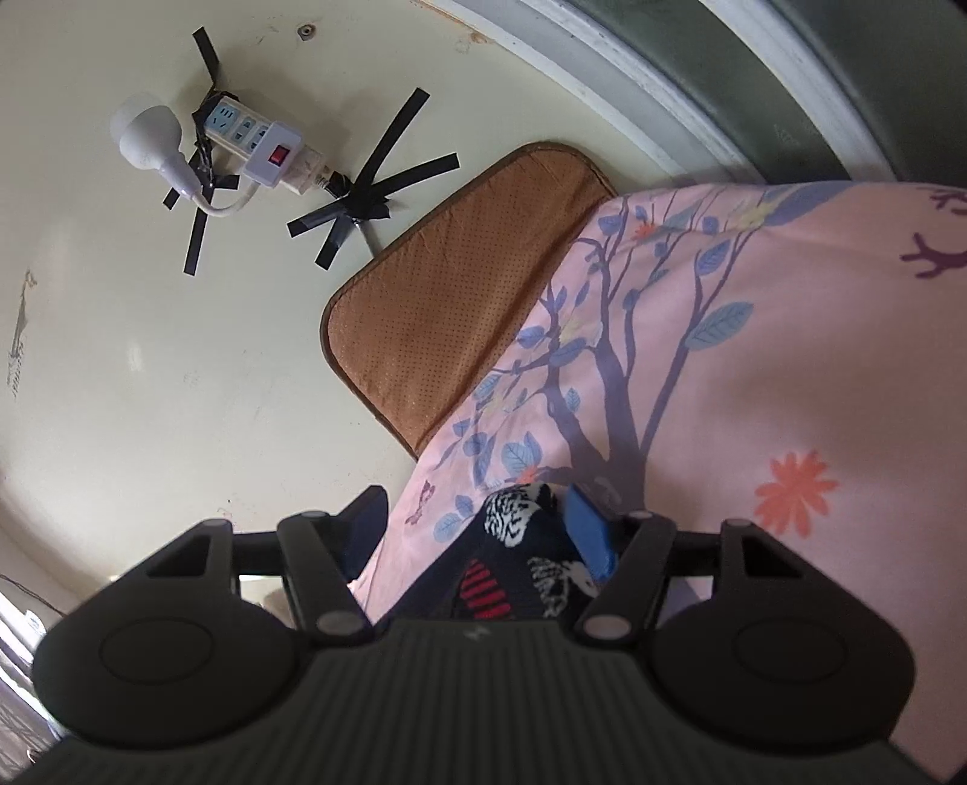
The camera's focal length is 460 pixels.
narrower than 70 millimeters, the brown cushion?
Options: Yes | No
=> No
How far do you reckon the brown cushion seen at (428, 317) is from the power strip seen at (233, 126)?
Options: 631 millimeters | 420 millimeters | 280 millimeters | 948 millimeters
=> 280 millimeters
